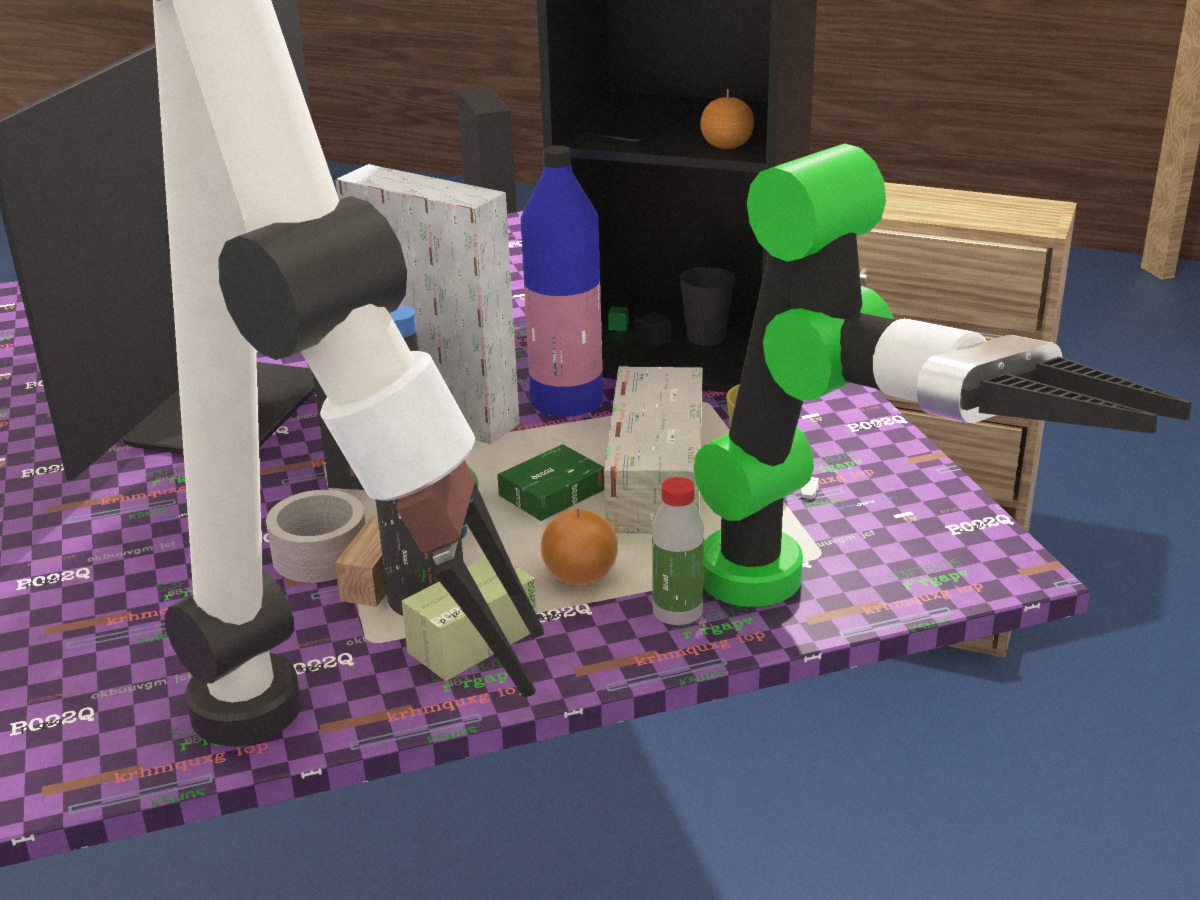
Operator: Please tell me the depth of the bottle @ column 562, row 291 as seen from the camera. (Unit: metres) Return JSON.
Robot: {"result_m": 1.64}
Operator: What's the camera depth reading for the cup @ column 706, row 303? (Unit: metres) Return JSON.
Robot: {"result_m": 1.81}
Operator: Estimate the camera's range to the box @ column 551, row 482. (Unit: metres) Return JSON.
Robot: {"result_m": 1.54}
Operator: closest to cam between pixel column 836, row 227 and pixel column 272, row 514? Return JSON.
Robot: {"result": "pixel column 836, row 227"}
